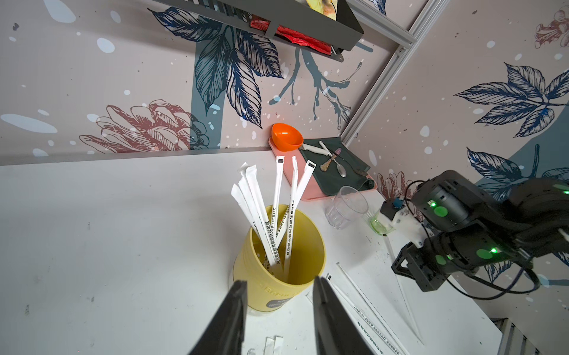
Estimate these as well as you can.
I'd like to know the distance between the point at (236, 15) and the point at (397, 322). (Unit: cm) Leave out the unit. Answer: 61.9
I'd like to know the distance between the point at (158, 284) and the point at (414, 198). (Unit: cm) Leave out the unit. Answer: 43.5
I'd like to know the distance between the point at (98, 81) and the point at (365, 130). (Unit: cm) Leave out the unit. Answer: 85.7
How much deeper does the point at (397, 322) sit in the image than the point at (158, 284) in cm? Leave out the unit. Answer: 11.3
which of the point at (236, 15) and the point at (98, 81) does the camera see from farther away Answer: point at (98, 81)
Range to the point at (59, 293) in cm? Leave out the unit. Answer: 27.2
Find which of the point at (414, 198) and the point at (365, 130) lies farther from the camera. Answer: point at (365, 130)
